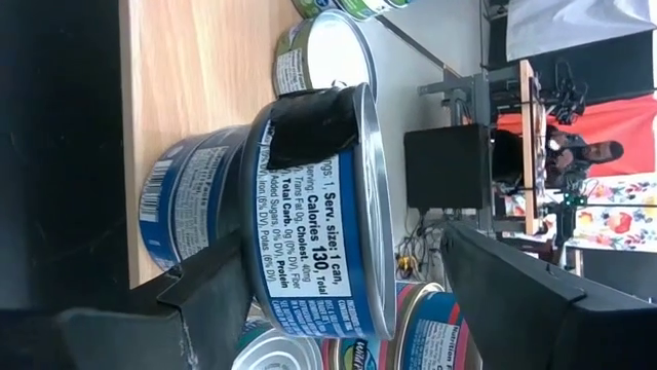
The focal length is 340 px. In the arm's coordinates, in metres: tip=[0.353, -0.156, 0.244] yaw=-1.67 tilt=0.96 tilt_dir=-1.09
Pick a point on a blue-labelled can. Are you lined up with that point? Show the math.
Blue-labelled can: pixel (312, 222)
Spot straight below the gripper: (104, 225)
Offset right in the image ≈ -0.028 m (as if seen from straight overhead; perspective puts the point's pixel right of the landing spot)
Offset up in the image ≈ 0.006 m
Image right, in the arm's axes = (cos(yaw), sin(yaw)) = (cos(-1.67), sin(-1.67)) = (-0.099, -0.995)
Image up, in the arm's axes = (-sin(yaw), cos(yaw)) = (0.995, -0.099)
Move = offset right × image right + offset up × image up = -0.028 × (-0.099, -0.995) + 0.006 × (0.995, -0.099) = (0.009, 0.027) m
Goal = tip + move = (0.353, -0.156) + (0.009, 0.027) = (0.362, -0.129) m
Length of the move = √(0.009² + 0.027²) = 0.028 m
Lined up (within 0.02 m)? 0.028 ≥ 0.02, so no
